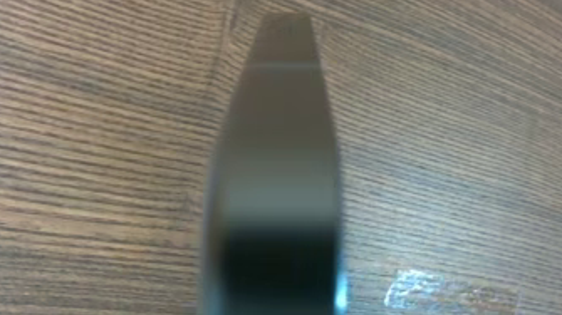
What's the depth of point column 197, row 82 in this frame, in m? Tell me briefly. The distance from the camera to point column 197, row 82 is 0.189 m.
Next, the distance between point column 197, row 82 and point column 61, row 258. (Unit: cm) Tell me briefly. Point column 197, row 82 and point column 61, row 258 sit about 7.3 cm from each other.
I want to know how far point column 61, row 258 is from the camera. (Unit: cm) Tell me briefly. In this image, the depth of point column 61, row 258 is roughly 16.9 cm.
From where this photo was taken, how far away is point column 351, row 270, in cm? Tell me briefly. Measured from the camera, point column 351, row 270 is 22.4 cm away.
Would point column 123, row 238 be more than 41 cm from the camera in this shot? nope
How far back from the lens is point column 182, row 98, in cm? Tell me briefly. Point column 182, row 98 is at a depth of 18.7 cm.
